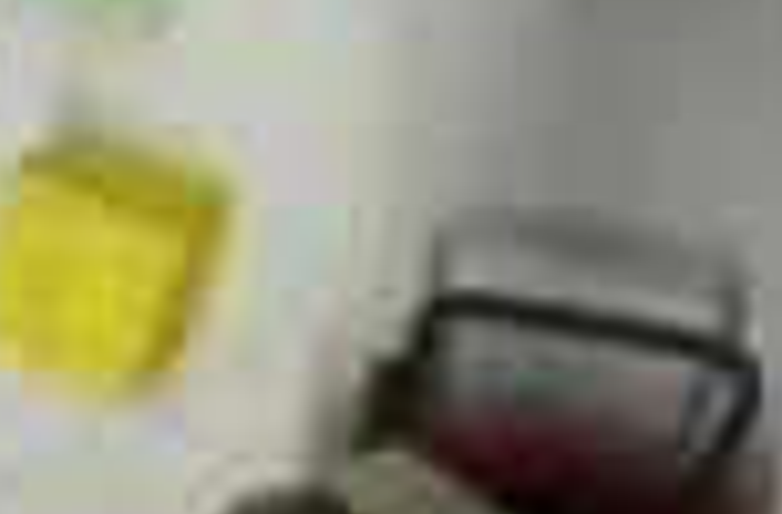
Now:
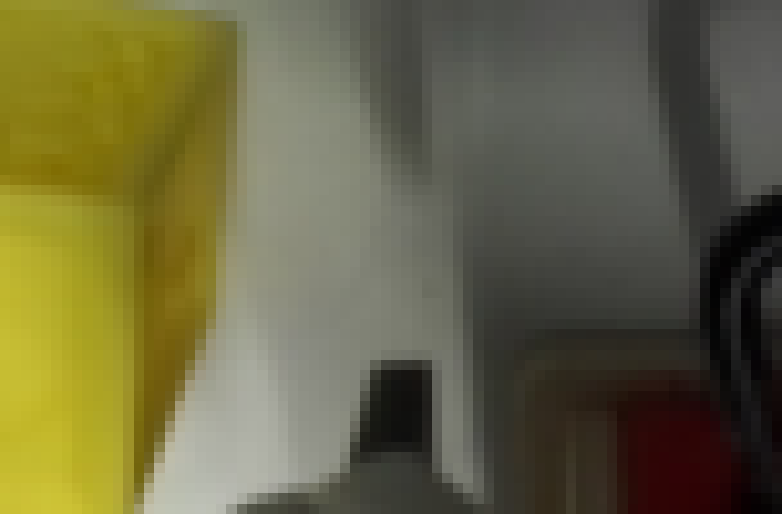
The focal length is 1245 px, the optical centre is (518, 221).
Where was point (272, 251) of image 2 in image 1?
[223, 313]
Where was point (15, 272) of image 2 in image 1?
[125, 260]
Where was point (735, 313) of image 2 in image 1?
[422, 345]
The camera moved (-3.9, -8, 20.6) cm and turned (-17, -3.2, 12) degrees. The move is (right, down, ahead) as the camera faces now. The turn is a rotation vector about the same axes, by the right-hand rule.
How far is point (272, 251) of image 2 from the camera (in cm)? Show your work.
Same point in image 1: (223, 313)
Lens distortion: small
Without the rotation = (223, 313) rotated by (17, 3.2, -12) degrees = (278, -4)
Disparity in y = -4 - 251 = -255 px
Pixels from centre = -4 - 221 = -225 px
Depth = (focal length · move down - pixels from centre · move ahead) / disparity = (1245 · (-8) - (-225) · 20.6) / (-255) = (-9960 - (-4635)) / (-255) = -5325 / (-255) = 20.9 cm
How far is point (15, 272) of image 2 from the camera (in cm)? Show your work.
Same point in image 1: (125, 260)
Lens distortion: small
Without the rotation = (125, 260) rotated by (17, 3.2, -12) degrees = (169, -36)
Disparity in y = -36 - 272 = -308 px
Pixels from centre = -36 - 221 = -257 px
Depth = (focal length · move down - pixels from centre · move ahead) / disparity = (1245 · (-8) - (-257) · 20.6) / (-308) = (-9960 - (-5294.2)) / (-308) = -4665.8 / (-308) = 15.1 cm
